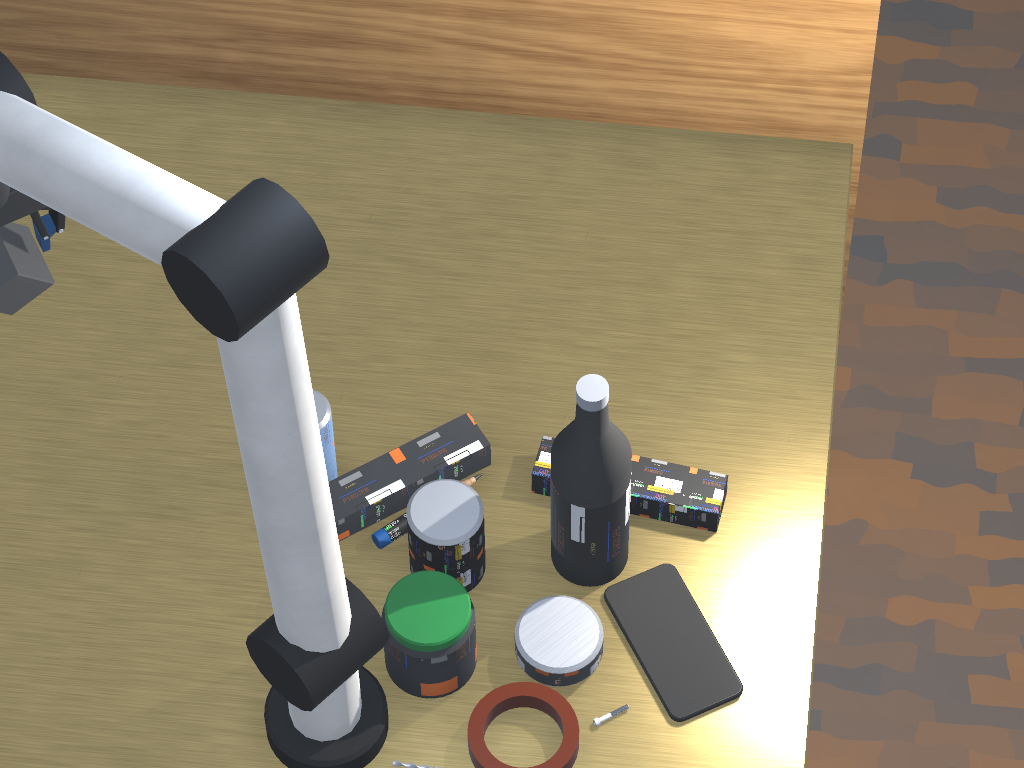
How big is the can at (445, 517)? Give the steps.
Actual size ~ 9.0 cm
Endpoints: (444, 479), (447, 573)
Apparent size = sqrt((447 - 444)**2 + (573 - 479)**2) = 94 px
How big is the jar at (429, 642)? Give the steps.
Actual size ~ 12.6 cm
Endpoints: (426, 570), (433, 697)
Apparent size = sqrt((433 - 426)**2 + (697 - 570)**2) = 127 px
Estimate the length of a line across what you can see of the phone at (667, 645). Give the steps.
Actual size ~ 7.7 cm
Endpoints: (639, 661), (707, 623)
Apparent size = sqrt((707 - 639)**2 + (661 - 623)**2) = 78 px
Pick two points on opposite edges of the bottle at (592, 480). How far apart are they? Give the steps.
Actual size ~ 7.4 cm
Endpoints: (551, 480), (630, 480)
Apparent size = 630 - 551 = 79 px
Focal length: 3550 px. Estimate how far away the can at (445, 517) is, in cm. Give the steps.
Depth = focal length * actual size / apparent size = 3550 * 9.0 / 94 = 339.9 cm
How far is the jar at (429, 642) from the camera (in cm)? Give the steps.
Depth = focal length * actual size / apparent size = 3550 * 12.6 / 127 = 352.2 cm
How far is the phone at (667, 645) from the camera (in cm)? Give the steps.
Depth = focal length * actual size / apparent size = 3550 * 7.7 / 78 = 350.4 cm
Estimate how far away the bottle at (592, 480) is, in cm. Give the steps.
Depth = focal length * actual size / apparent size = 3550 * 7.4 / 79 = 332.5 cm
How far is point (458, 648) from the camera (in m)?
3.329
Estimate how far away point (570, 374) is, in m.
3.595
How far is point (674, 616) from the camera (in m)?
3.434
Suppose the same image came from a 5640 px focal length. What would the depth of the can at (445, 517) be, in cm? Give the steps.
Depth = focal length * actual size / apparent size = 5640 * 9.0 / 94 = 540.0 cm
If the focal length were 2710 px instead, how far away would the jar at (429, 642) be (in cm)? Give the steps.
Depth = focal length * actual size / apparent size = 2710 * 12.6 / 127 = 268.9 cm
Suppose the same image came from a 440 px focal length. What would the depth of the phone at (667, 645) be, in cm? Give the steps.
Depth = focal length * actual size / apparent size = 440 * 7.7 / 78 = 43.4 cm
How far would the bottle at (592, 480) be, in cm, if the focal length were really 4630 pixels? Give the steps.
Depth = focal length * actual size / apparent size = 4630 * 7.4 / 79 = 433.7 cm
